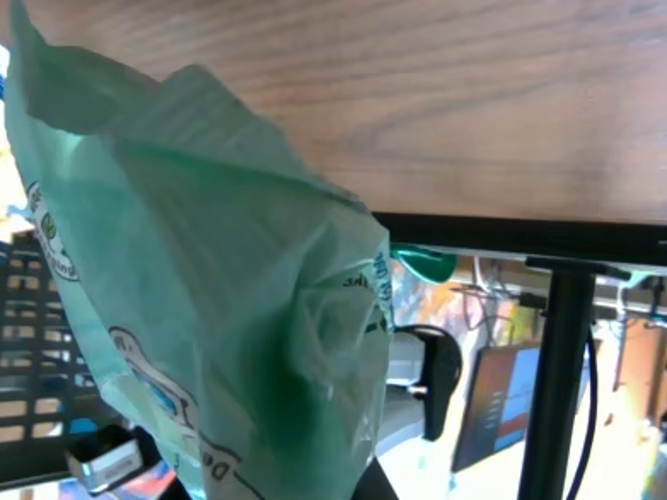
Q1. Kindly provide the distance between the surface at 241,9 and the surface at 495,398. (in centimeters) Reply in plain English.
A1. Straight-line distance, the surface at 241,9 to the surface at 495,398: 175.9 centimetres.

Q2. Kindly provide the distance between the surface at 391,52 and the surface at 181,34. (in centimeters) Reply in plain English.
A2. Straight-line distance, the surface at 391,52 to the surface at 181,34: 4.4 centimetres.

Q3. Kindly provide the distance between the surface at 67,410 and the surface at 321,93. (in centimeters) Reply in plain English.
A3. Straight-line distance, the surface at 67,410 to the surface at 321,93: 48.9 centimetres.

